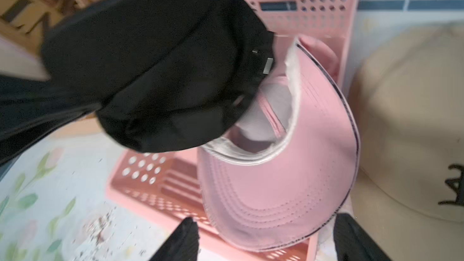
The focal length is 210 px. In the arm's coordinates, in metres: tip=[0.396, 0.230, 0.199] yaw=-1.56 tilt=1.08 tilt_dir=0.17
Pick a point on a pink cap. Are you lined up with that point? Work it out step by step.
Pink cap: at (277, 191)
Spot straight below the gripper: (296, 239)
Offset right in the picture ≈ -0.017 m
Offset up in the picture ≈ 0.037 m
Picture right, in the arm's axes = (cos(yaw), sin(yaw)) = (cos(-1.56), sin(-1.56)) = (0.011, -1.000)
Picture up, in the arm's axes = (-sin(yaw), cos(yaw)) = (1.000, 0.011)
Move = offset right · picture right + offset up · picture up = -0.017 · (0.011, -1.000) + 0.037 · (1.000, 0.011) = (0.037, 0.017) m
Goal = tip + move = (0.396, 0.230) + (0.037, 0.017) = (0.433, 0.247) m
Distance to move = √(0.037² + 0.017²) = 0.041 m
Lined up (within 0.02 m)? 0.041 ≥ 0.02, so no
